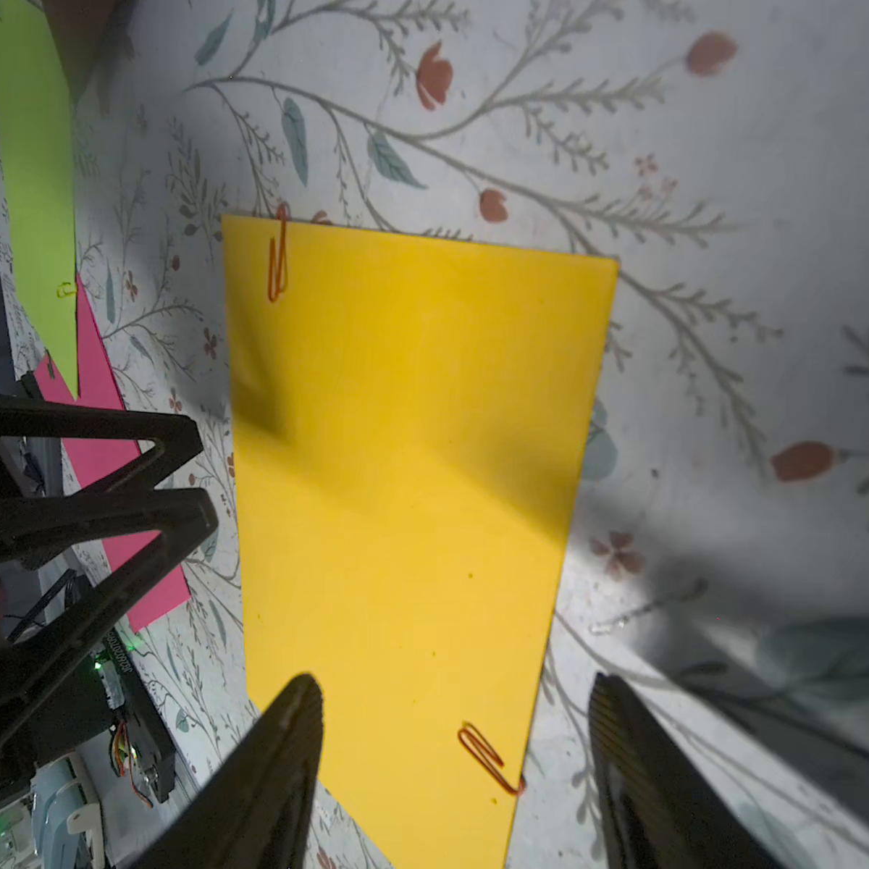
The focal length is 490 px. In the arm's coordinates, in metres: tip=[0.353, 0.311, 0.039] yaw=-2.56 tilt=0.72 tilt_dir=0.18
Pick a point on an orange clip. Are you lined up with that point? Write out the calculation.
Orange clip: pixel (476, 744)
Where the gripper would land, going straight down: (541, 632)
Error right in the image ≈ -0.021 m
Error up in the image ≈ -0.043 m
Image right, in the arm's axes = (cos(yaw), sin(yaw)) = (cos(-2.56), sin(-2.56)) = (-0.836, -0.549)
Image up, in the arm's axes = (-sin(yaw), cos(yaw)) = (0.549, -0.836)
Move = error right × image right + error up × image up = -0.021 × (-0.836, -0.549) + (-0.043) × (0.549, -0.836) = (-0.006, 0.047) m
Target = tip + move = (0.353, 0.311) + (-0.006, 0.047) = (0.347, 0.358) m
Length of the move = √((-0.006)² + 0.047²) = 0.047 m
Lined up (within 0.02 m)? 0.047 ≥ 0.02, so no
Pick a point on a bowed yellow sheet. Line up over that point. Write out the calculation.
Bowed yellow sheet: pixel (418, 366)
Where the gripper would land, going straight down: (541, 632)
Error right in the image ≈ -0.038 m
Error up in the image ≈ 0.057 m
Image right, in the arm's axes = (cos(yaw), sin(yaw)) = (cos(-2.56), sin(-2.56)) = (-0.836, -0.549)
Image up, in the arm's axes = (-sin(yaw), cos(yaw)) = (0.549, -0.836)
Move = error right × image right + error up × image up = -0.038 × (-0.836, -0.549) + 0.057 × (0.549, -0.836) = (0.063, -0.027) m
Target = tip + move = (0.353, 0.311) + (0.063, -0.027) = (0.416, 0.284) m
Length of the move = √(0.063² + (-0.027)²) = 0.069 m
Lined up before the move (within 0.02 m)? 0.069 ≥ 0.02, so no
